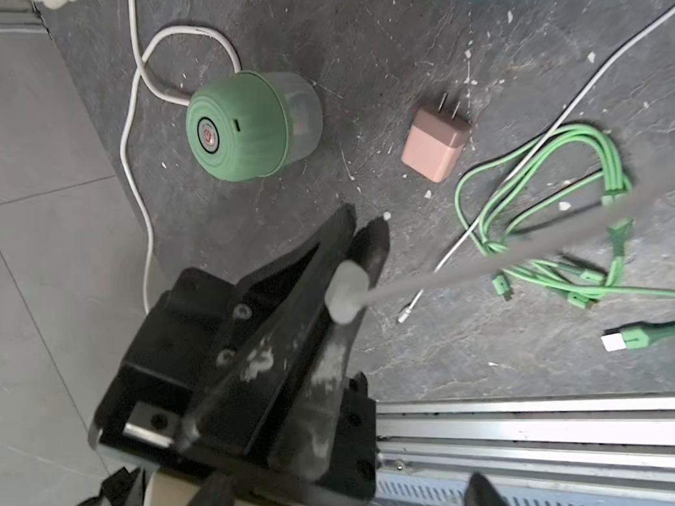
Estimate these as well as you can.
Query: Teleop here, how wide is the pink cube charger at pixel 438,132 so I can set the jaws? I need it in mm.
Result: Looks like 43mm.
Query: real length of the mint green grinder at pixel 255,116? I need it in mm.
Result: around 123mm
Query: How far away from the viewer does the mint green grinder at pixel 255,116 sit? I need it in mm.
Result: 361mm from the camera.
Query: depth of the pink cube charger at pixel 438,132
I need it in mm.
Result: Around 344mm.
